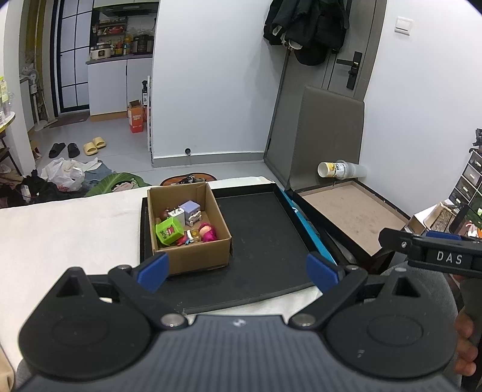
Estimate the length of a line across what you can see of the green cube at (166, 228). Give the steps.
Physical size ≈ 5.7 cm
Endpoints: (162, 221), (175, 241)
Size in the image = √((175 - 162)² + (241 - 221)²) = 24 px
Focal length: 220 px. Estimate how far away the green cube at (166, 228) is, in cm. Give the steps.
Depth = focal length · physical size / size in the image = 220 · 5.7 / 24 = 52.2 cm
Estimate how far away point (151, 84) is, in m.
1.27
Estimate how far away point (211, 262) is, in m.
0.47
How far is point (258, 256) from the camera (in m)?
0.55
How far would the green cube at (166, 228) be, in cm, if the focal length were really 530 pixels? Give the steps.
Depth = focal length · physical size / size in the image = 530 · 5.7 / 24 = 125.9 cm
